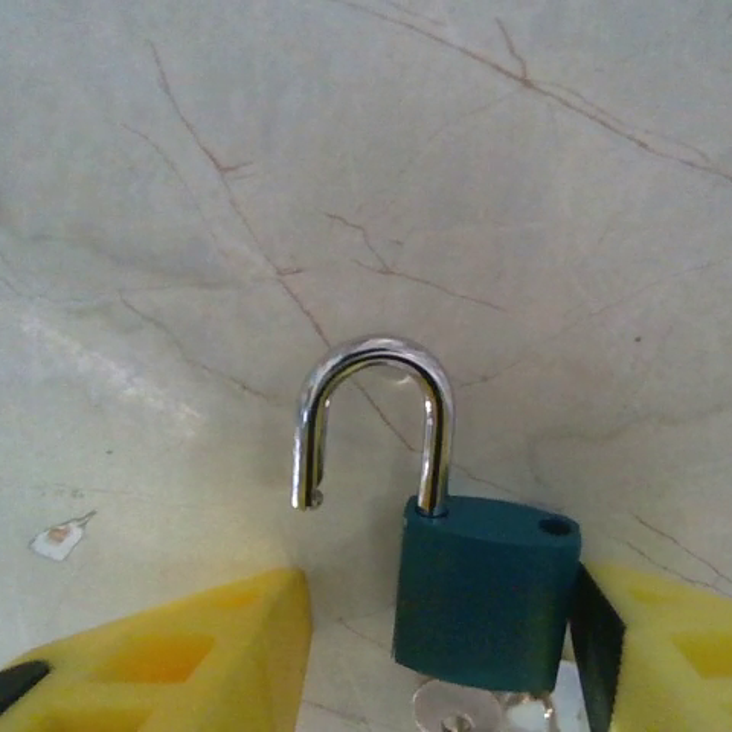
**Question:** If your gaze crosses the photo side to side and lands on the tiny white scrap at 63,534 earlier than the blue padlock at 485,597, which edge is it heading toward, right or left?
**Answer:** Right.

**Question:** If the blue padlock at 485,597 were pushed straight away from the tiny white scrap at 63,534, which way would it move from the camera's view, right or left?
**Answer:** Right.

